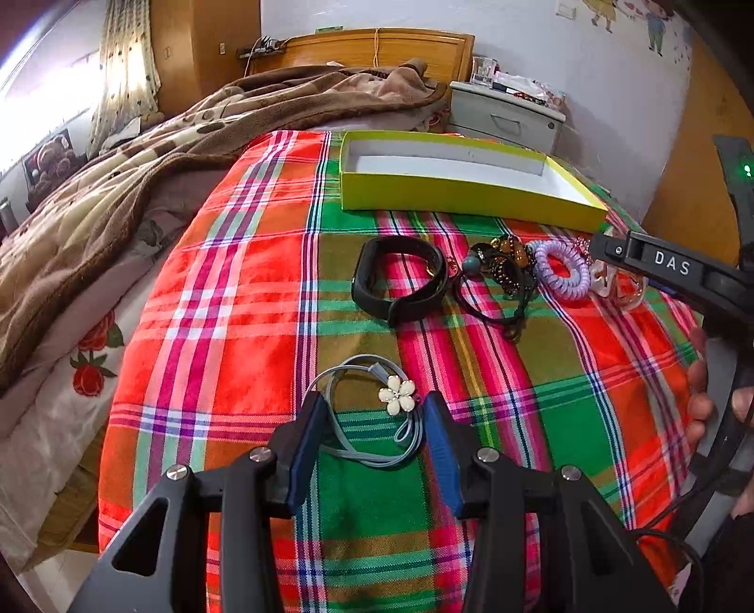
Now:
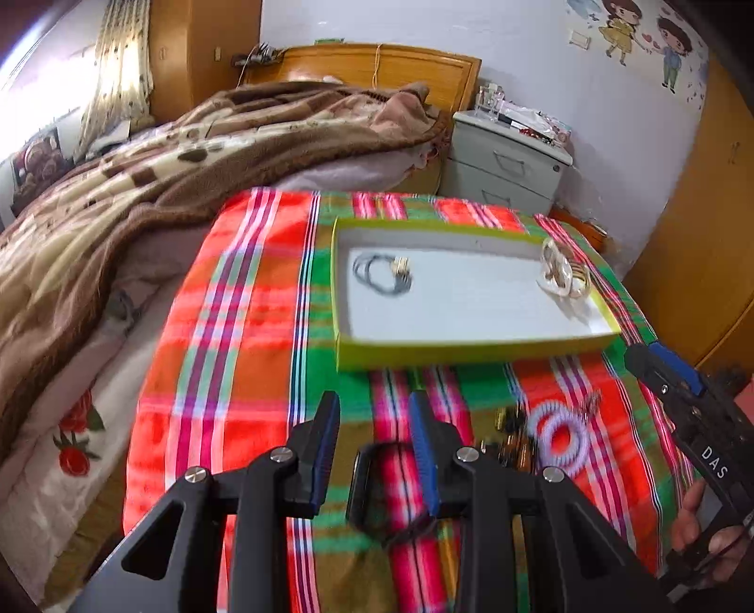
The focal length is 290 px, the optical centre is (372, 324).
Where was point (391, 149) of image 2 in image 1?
[393, 110]
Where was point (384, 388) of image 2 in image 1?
[388, 221]
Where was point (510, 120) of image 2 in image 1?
[505, 88]
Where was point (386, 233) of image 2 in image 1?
[390, 143]
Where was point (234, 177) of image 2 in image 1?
[254, 131]
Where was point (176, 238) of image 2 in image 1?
[203, 178]
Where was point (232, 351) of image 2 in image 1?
[258, 209]
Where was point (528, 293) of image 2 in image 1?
[516, 185]
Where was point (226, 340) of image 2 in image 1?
[254, 205]
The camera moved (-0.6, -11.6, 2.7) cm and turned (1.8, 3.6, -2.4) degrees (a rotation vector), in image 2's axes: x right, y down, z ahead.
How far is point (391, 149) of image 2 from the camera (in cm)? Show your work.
Same point in image 1: (393, 110)
Lens distortion: too large to triangulate
Depth by eye: about 57.4 cm
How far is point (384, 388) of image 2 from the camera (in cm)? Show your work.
Same point in image 1: (388, 221)
Lens distortion: small
Corrected for the turn = (388, 221) rotated by (-1.8, -3.6, 2.4) degrees = (374, 232)
Shift in y = 232 - 388 = -156 px
Pixels from centre = 232 - 324 = -92 px
Depth = (focal length * move down - pixels from centre * move ahead) / shift = (290 * (-11.6) - (-92) * 2.7) / (-156) = (-3364 - (-248.4)) / (-156) = -3115.6 / (-156) = 20.0 cm
